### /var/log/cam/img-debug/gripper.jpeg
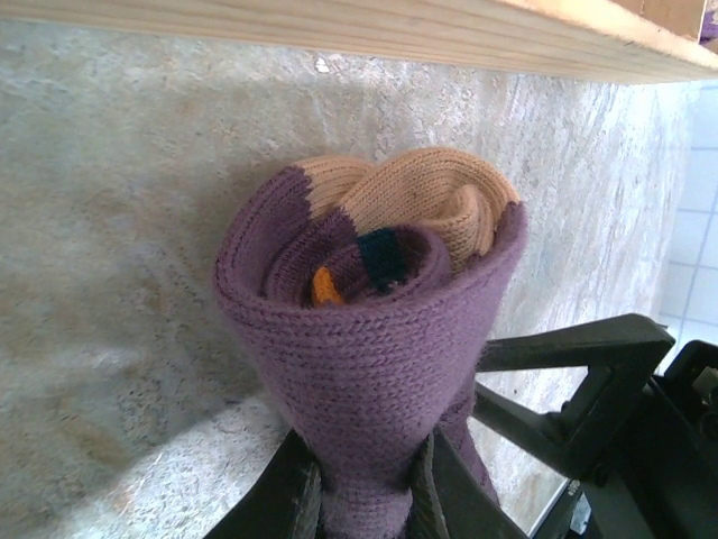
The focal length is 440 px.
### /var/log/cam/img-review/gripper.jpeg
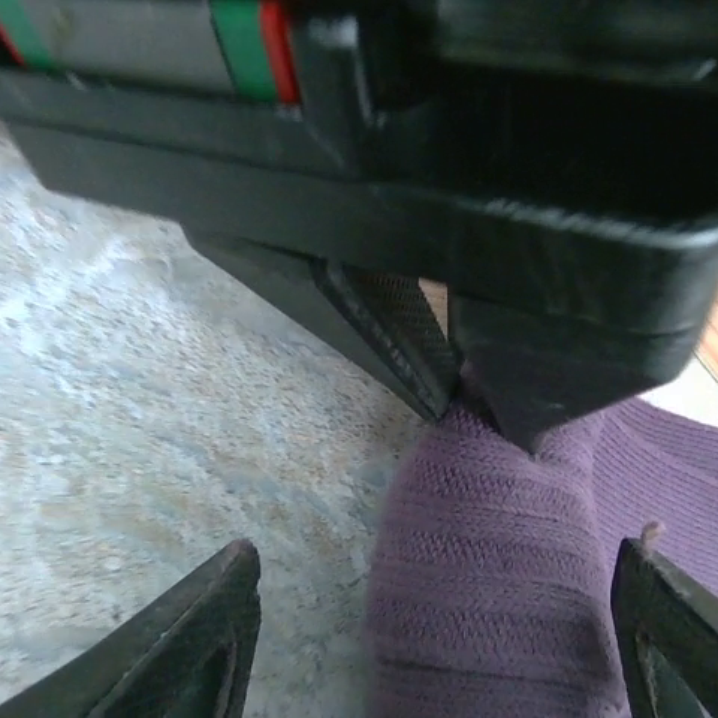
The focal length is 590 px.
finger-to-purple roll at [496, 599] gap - 1 cm
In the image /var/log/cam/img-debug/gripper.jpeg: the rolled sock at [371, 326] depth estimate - 6 cm
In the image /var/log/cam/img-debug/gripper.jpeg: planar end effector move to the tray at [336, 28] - 0 cm left; 8 cm up
